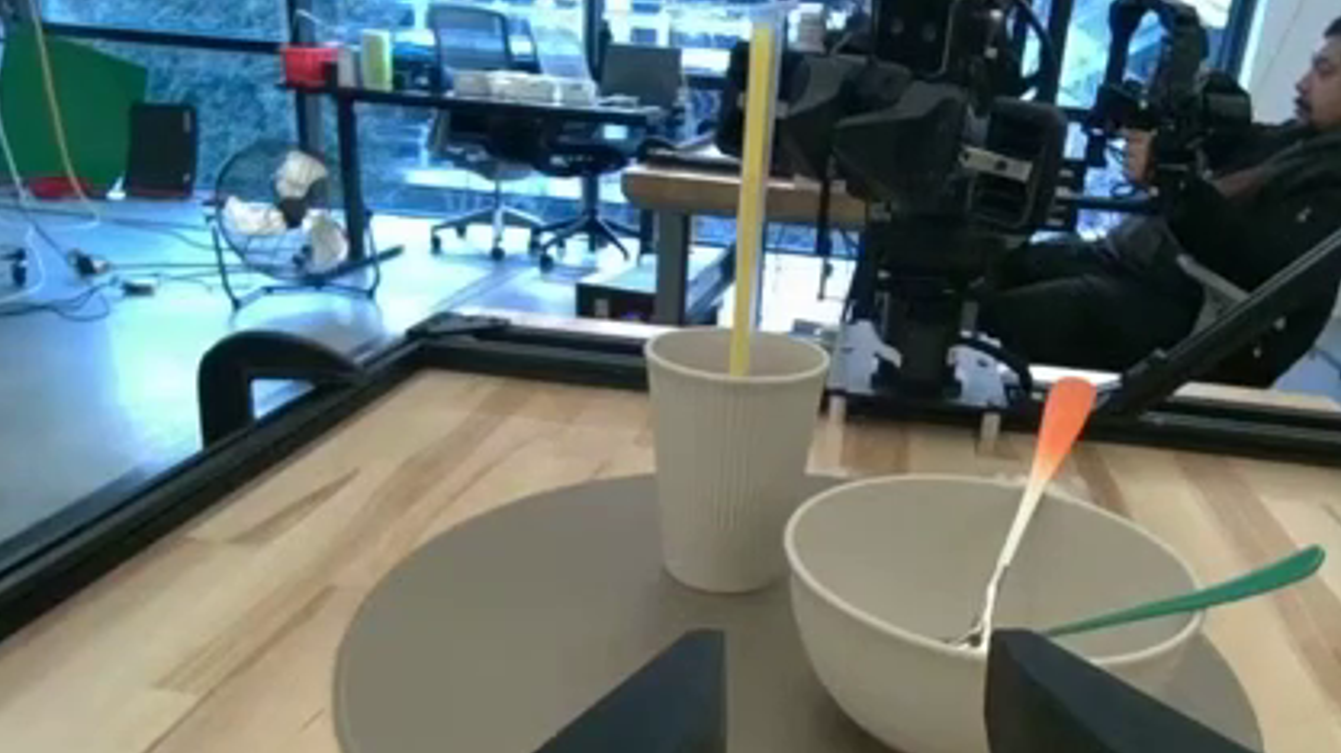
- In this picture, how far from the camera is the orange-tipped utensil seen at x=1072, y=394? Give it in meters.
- Roughly 0.463 meters from the viewpoint.
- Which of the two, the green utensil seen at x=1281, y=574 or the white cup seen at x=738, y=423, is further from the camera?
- Farther: the white cup
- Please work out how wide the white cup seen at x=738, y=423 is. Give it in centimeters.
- 6.7 centimeters wide.
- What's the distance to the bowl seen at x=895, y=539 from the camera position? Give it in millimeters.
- The depth is 442 millimeters.
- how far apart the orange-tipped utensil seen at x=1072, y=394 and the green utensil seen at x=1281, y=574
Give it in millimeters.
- Best guess: 147 millimeters.
